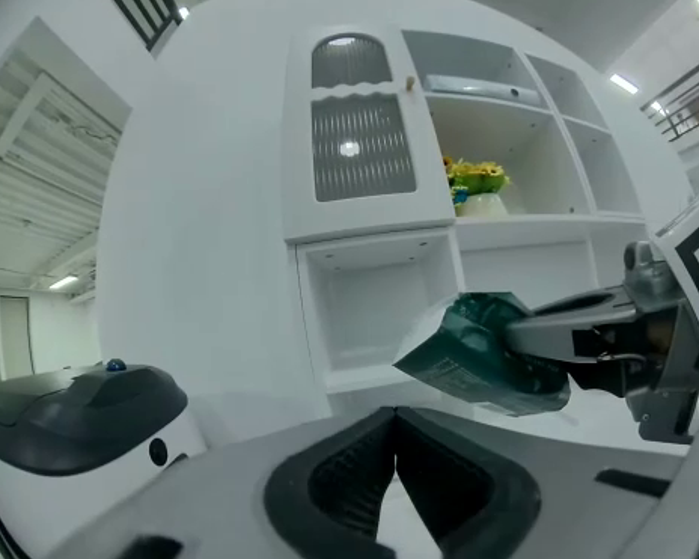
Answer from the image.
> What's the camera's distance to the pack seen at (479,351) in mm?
144
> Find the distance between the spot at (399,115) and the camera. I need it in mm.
403
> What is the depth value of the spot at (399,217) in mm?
371
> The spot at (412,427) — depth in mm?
79
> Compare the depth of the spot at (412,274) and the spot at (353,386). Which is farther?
spot at (412,274)
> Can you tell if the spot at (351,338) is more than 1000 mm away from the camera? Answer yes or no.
no
